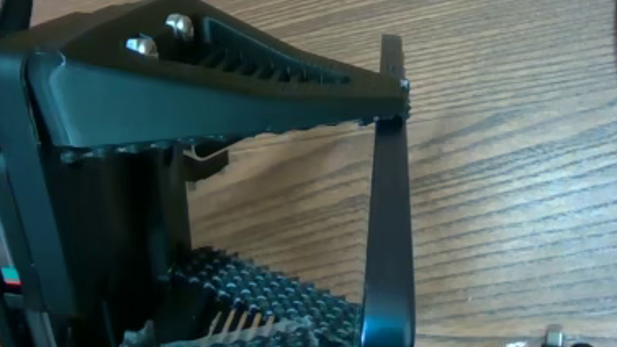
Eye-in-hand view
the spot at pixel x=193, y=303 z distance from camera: 0.18 meters
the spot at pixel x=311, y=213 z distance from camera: 0.34 meters
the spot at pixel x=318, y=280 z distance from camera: 0.32 meters
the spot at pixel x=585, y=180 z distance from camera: 0.28 meters
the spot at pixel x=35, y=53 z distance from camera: 0.11 meters
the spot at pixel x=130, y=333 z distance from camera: 0.17 meters
